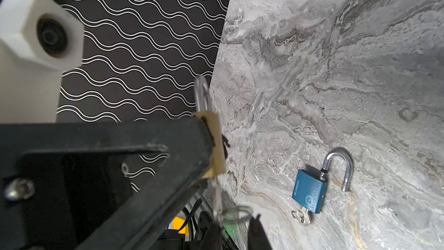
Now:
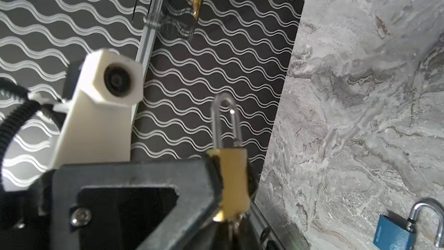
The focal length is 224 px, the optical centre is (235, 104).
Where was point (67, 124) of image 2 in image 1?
moved
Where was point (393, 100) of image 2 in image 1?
[313, 57]
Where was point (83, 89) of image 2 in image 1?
moved
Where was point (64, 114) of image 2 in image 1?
moved
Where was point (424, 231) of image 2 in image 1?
[334, 179]
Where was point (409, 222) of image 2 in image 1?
[322, 173]
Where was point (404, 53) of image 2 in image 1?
[323, 10]
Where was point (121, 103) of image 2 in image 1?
moved
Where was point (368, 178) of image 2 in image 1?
[290, 136]
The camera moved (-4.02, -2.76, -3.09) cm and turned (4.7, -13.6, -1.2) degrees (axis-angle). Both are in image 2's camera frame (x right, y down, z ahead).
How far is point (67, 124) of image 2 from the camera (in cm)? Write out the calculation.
Match in image 1: it moved, so can't triangulate
Depth by eye ~ 13.0 cm
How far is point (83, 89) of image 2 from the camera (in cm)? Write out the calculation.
Match in image 1: it moved, so can't triangulate
Depth by eye ~ 13.7 cm
